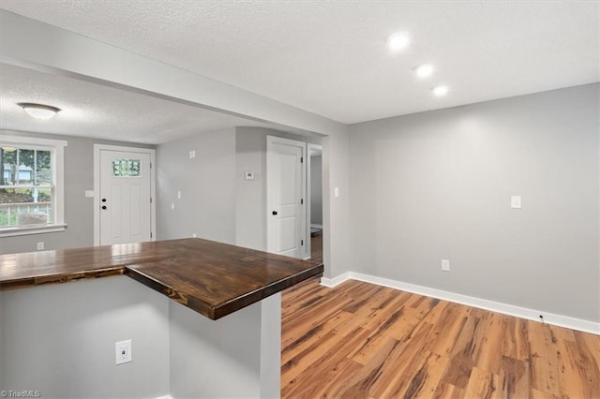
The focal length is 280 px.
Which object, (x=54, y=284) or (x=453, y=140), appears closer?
(x=54, y=284)

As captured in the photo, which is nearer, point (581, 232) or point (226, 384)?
point (226, 384)

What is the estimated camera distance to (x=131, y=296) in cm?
140

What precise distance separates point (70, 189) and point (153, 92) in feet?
13.1

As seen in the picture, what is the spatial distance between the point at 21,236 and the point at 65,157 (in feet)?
4.47

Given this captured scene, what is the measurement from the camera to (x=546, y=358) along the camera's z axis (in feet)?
6.80

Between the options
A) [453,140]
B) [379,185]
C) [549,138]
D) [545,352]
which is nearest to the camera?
[545,352]

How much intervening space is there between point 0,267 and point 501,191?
3.72m

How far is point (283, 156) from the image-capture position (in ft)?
14.3

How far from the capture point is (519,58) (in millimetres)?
1951

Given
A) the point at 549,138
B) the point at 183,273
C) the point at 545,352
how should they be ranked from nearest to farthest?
the point at 183,273 → the point at 545,352 → the point at 549,138

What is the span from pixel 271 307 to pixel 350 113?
9.11 feet

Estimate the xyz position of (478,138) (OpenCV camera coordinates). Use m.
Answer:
(1.88, -0.65, 2.92)

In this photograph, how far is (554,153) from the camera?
2.56 meters

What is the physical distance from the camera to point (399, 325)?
258 centimetres

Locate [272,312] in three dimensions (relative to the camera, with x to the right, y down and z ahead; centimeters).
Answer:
(-11, 46, 114)

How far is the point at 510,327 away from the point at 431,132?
2095mm

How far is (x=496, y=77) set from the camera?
7.42 ft

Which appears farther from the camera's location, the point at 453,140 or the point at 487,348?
the point at 453,140

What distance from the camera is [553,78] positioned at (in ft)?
7.50

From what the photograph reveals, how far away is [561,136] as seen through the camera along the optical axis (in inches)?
99.4

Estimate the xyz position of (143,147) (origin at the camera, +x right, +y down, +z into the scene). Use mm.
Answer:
(-3100, -1033, 5516)

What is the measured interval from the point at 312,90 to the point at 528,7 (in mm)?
1561
